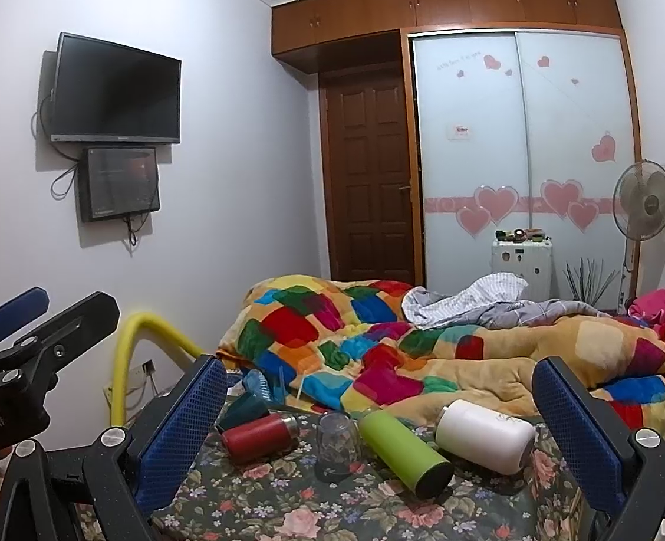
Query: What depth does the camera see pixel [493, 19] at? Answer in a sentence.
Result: Relative to the camera, pixel [493, 19] sits at a depth of 179 cm.
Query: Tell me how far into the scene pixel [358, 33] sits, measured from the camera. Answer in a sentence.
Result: In camera coordinates, pixel [358, 33] has a depth of 216 cm.
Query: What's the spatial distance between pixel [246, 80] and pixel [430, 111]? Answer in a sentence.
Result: The vector from pixel [246, 80] to pixel [430, 111] has a length of 126 cm.
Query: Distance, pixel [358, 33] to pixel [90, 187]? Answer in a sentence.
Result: Measured in 3D, the distance from pixel [358, 33] to pixel [90, 187] is 200 cm.
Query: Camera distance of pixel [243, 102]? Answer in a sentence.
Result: The range from the camera to pixel [243, 102] is 219 cm.
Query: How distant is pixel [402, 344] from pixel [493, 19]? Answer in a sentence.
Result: distance from pixel [493, 19] to pixel [402, 344] is roughly 216 cm
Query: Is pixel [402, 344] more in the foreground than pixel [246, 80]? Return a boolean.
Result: True
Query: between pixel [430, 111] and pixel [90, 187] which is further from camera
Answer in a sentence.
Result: Of the pair pixel [430, 111] and pixel [90, 187], the one farther out is pixel [430, 111].
